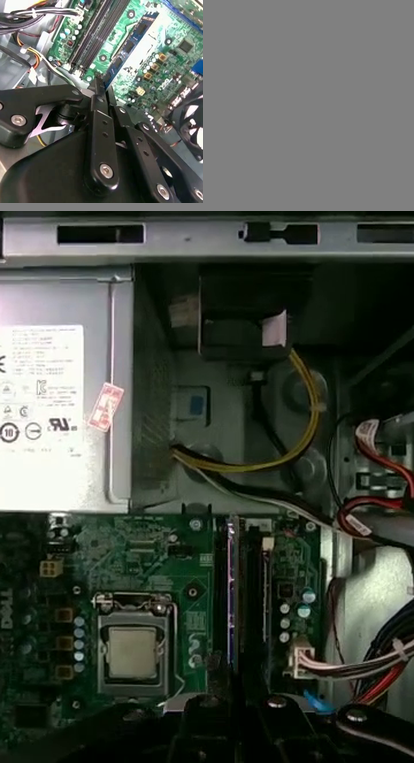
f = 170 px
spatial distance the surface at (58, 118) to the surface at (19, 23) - 0.140 metres.
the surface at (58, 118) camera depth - 0.110 metres.
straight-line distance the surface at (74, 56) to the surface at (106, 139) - 0.196 metres.
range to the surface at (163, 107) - 0.320 metres.
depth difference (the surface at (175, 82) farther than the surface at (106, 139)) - 0.228 metres.
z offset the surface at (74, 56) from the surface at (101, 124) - 0.160 metres.
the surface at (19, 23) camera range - 0.182 metres.
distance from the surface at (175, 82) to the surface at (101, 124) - 0.260 metres.
